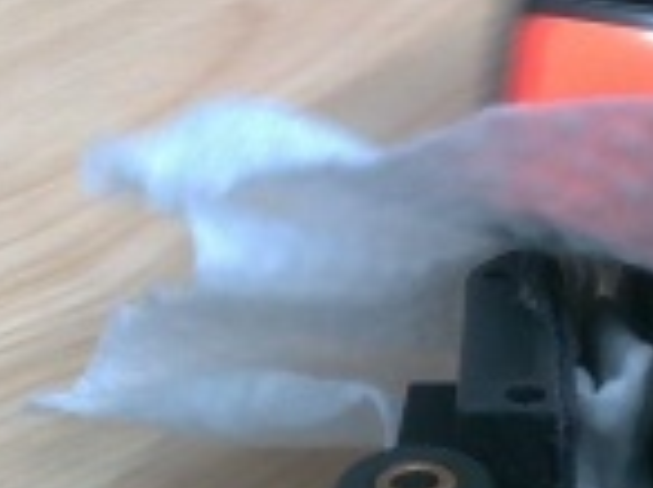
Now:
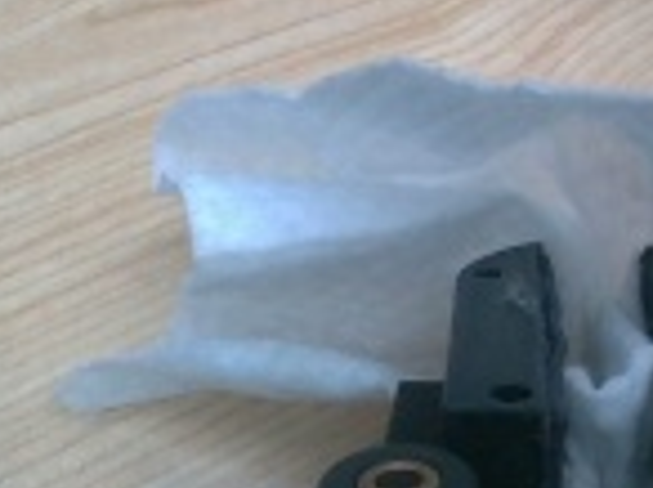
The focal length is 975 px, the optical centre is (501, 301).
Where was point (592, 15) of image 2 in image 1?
hidden
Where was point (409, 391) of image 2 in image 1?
on the gripper
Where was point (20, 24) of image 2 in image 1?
out of view
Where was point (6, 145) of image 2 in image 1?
out of view
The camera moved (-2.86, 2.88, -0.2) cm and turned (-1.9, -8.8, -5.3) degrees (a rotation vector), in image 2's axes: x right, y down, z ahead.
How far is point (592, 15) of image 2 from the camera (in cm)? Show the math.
In image 1: hidden, so can't triangulate
Estimated depth ~ 15.5 cm
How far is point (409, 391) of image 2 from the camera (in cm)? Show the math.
In image 1: it moves with the camera, so can't triangulate
Estimated depth ~ 8.9 cm
